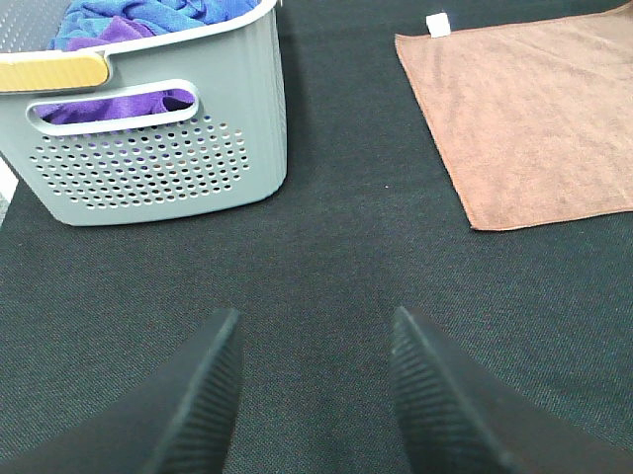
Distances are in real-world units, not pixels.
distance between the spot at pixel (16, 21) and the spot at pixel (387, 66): 15.9 inches
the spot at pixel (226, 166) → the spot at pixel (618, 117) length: 16.6 inches
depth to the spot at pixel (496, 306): 15.5 inches
